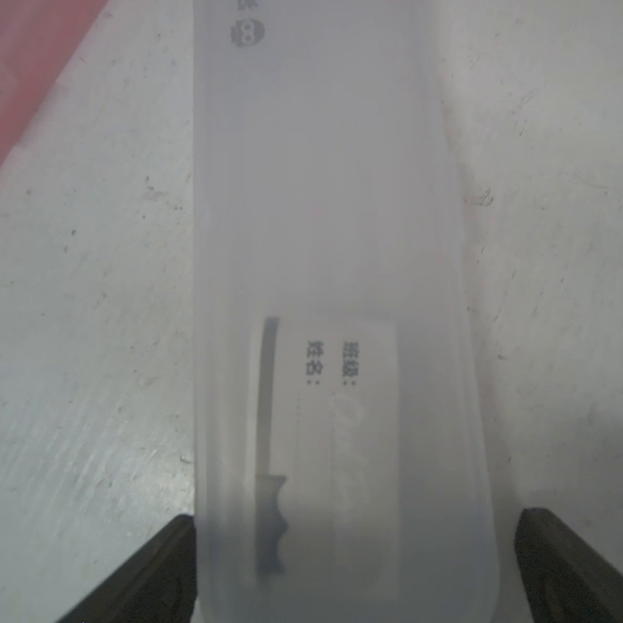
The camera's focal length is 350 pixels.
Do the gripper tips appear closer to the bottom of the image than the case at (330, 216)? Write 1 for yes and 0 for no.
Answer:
1
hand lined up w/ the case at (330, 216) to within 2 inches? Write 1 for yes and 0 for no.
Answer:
0
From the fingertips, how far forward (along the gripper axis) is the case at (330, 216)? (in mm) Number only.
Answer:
54
